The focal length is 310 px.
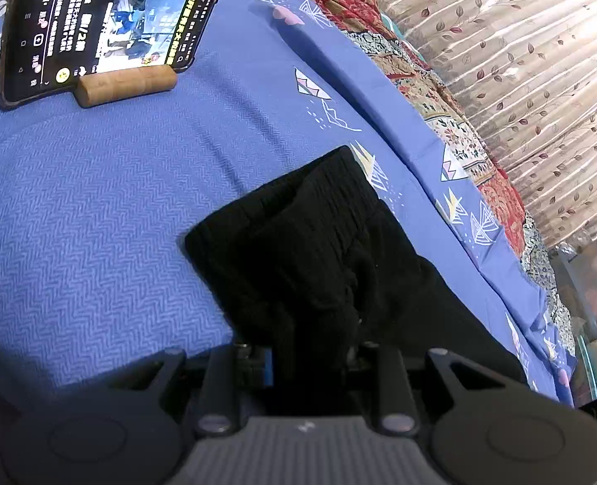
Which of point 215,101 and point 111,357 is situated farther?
point 215,101

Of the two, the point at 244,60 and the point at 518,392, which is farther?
the point at 244,60

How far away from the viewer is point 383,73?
587 millimetres

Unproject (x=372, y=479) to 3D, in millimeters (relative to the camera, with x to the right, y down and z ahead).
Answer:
(13, 41, 41)

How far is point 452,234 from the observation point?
0.521 metres

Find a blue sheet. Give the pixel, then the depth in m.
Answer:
(90, 222), 0.107 m

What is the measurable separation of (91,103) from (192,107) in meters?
0.076

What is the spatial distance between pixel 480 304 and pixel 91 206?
522 mm

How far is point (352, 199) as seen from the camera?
0.575 feet

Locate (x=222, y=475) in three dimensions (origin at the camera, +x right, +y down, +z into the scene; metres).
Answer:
(-0.014, 0.041, 0.042)

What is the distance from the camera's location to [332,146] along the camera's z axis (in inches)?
11.93

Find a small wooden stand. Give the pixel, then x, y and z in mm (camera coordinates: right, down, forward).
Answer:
(125, 86), at (-113, -104, 163)

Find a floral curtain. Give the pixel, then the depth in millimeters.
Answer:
(528, 76), 957 millimeters

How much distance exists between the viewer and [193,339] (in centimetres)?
10.9

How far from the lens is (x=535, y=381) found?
0.496 meters

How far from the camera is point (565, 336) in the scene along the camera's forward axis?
759mm

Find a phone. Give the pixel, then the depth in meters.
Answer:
[102, 34], 0.129 meters

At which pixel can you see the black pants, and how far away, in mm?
[311,255], 120 mm

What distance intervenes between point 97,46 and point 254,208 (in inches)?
5.87

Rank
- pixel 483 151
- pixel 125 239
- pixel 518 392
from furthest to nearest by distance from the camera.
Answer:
1. pixel 483 151
2. pixel 125 239
3. pixel 518 392

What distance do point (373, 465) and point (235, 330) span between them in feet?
0.278

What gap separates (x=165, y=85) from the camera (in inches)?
7.55
